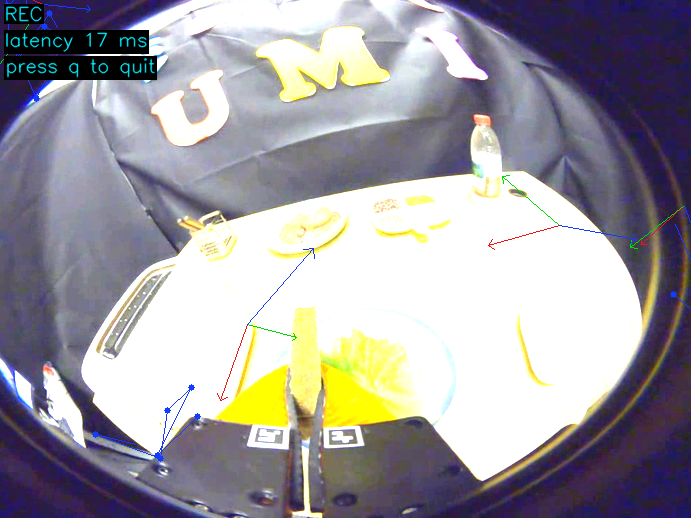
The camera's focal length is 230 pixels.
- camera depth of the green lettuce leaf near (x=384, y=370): 193 millimeters
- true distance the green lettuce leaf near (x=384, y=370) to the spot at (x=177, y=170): 897 millimeters
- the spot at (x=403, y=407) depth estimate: 158 millimeters
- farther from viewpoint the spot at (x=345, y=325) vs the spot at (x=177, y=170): the spot at (x=177, y=170)
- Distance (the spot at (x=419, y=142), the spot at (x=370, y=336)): 664 millimeters
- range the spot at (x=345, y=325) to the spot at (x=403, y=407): 130 millimeters
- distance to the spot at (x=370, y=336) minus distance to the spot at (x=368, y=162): -427 millimeters
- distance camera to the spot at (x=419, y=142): 608 millimeters
